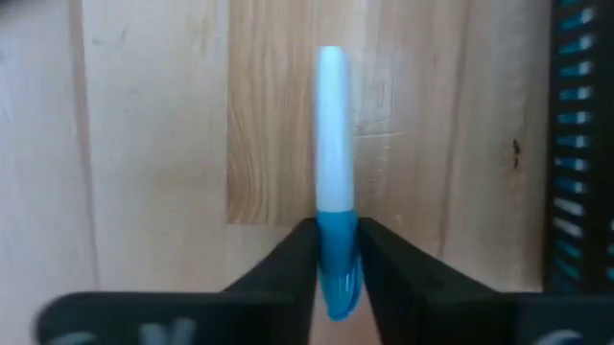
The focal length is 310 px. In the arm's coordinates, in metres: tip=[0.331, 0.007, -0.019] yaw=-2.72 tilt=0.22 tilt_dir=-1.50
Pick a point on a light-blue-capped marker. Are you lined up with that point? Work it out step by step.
Light-blue-capped marker: at (336, 216)
Where the gripper would land: (337, 226)
Offset right in the picture ≈ -0.004 m
Offset up in the picture ≈ 0.008 m
Picture right, in the arm's axes = (cos(yaw), sin(yaw)) = (cos(-2.72), sin(-2.72)) = (-0.912, -0.409)
Picture up, in the arm's axes = (-sin(yaw), cos(yaw)) = (0.409, -0.912)
Move = offset right * picture right + offset up * picture up = -0.004 * (-0.912, -0.409) + 0.008 * (0.409, -0.912) = (0.007, -0.006) m
Target = tip + move = (0.331, 0.007) + (0.007, -0.006) = (0.338, 0.001) m
Distance to move = sqrt(0.007^2 + (-0.006)^2) = 0.009 m
Lined up (within 0.02 m)? 0.009 < 0.02, so yes
